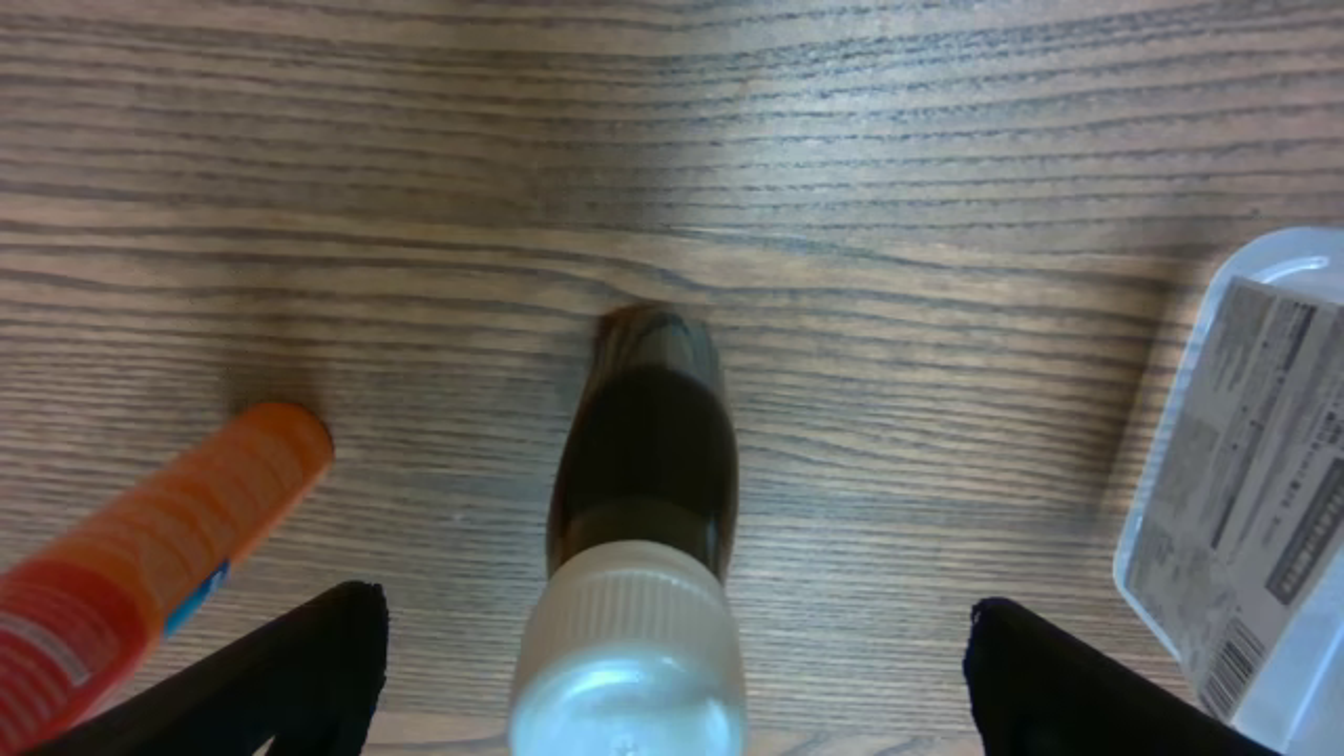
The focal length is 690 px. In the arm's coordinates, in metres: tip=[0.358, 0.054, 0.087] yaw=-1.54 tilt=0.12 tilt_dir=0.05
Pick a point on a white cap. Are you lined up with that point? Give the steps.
White cap: at (631, 647)
Where the gripper would land: (667, 621)
Offset right in the picture: about -0.004 m
Offset up in the picture: about 0.006 m (as if seen from straight overhead; perspective puts the point's pixel below the landing spot)
Picture right, in the arm's axes = (cos(yaw), sin(yaw)) = (cos(-1.54), sin(-1.54)) = (0.031, -1.000)
Picture up, in the arm's axes = (-sin(yaw), cos(yaw)) = (1.000, 0.031)
Move = offset right * picture right + offset up * picture up = -0.004 * (0.031, -1.000) + 0.006 * (1.000, 0.031) = (0.006, 0.004) m
New position = tip + move = (0.358, 0.054) + (0.006, 0.004) = (0.364, 0.058) m
Distance to move = sqrt(0.006^2 + 0.004^2) = 0.007 m
Lined up (within 0.02 m)? 0.007 < 0.02, so yes
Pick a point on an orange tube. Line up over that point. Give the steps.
Orange tube: at (148, 555)
Where the gripper would land: (667, 621)
Offset right in the picture: about -0.098 m
Offset up in the picture: about -0.010 m (as if seen from straight overhead; perspective puts the point's pixel above the landing spot)
Picture right, in the arm's axes = (cos(yaw), sin(yaw)) = (cos(-1.54), sin(-1.54)) = (0.031, -1.000)
Picture up, in the arm's axes = (-sin(yaw), cos(yaw)) = (1.000, 0.031)
Move = offset right * picture right + offset up * picture up = -0.098 * (0.031, -1.000) + (-0.010) * (1.000, 0.031) = (-0.013, 0.098) m
New position = tip + move = (0.358, 0.054) + (-0.013, 0.098) = (0.345, 0.152) m
Distance to move = sqrt((-0.013)^2 + 0.098^2) = 0.099 m
Lined up already (within 0.02 m)? 0.099 >= 0.02, so no
